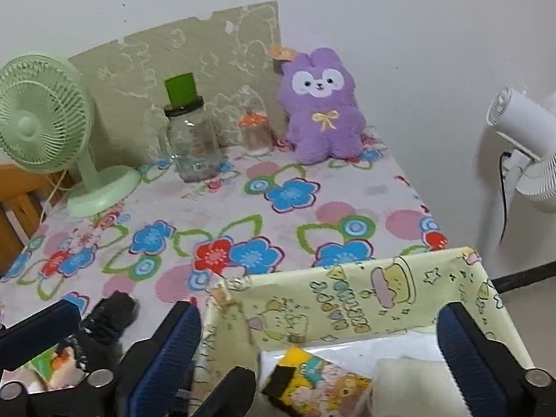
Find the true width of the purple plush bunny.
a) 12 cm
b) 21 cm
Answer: a
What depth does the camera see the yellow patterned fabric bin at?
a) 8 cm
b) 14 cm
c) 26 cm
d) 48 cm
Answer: c
